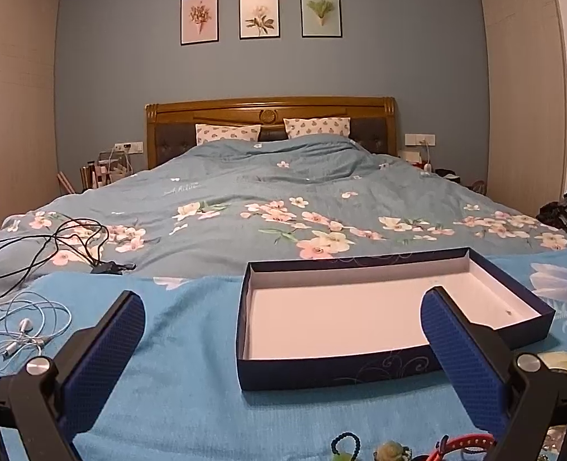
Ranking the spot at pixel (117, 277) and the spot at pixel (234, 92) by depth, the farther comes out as the spot at pixel (234, 92).
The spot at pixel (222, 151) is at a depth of 201.8 centimetres.
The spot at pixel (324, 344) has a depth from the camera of 30.4 centimetres.
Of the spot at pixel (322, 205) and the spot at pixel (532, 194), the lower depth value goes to the spot at pixel (322, 205).
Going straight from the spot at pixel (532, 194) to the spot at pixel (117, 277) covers 242.2 centimetres.
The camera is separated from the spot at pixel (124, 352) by 9.4 centimetres.
